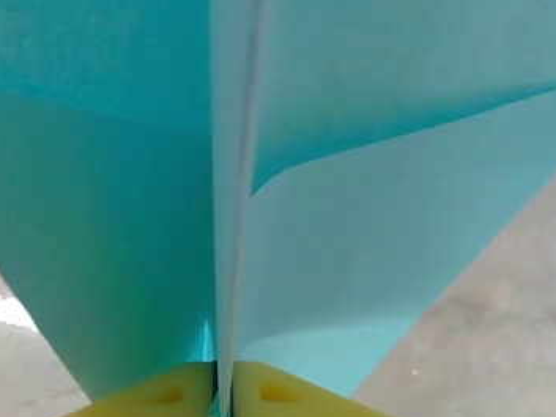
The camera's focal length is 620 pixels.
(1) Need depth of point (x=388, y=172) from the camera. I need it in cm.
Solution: 11.0 cm
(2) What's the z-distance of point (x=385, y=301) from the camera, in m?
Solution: 0.121 m
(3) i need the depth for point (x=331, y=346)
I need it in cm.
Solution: 12.3 cm
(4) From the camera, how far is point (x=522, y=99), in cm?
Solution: 10.7 cm
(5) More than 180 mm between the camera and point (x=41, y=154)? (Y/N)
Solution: N
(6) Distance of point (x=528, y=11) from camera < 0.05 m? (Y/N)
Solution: N
